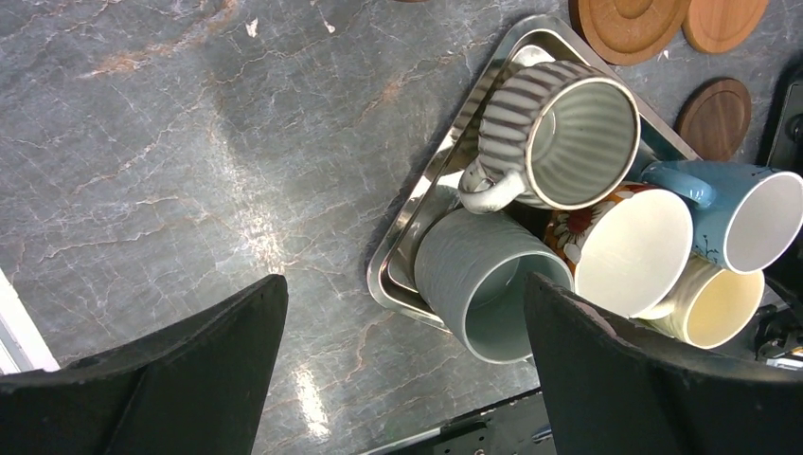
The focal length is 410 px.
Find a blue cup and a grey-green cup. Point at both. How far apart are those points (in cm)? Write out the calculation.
Blue cup: at (742, 198), depth ≈ 28.7 cm
Grey-green cup: at (480, 253), depth ≈ 28.1 cm
Gap in the image plane ≈ 19.1 cm
Depth gap = 28.7 - 28.1 = 0.6 cm
Straight-line distance = sqrt(gap in the image plane^2 + depth gap^2) = sqrt(19.1^2 + 0.6^2) = 19.1 cm
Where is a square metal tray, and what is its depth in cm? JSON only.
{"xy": [542, 40], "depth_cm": 30.7}
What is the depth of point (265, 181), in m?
0.29
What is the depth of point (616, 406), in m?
0.08
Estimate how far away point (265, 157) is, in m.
0.28
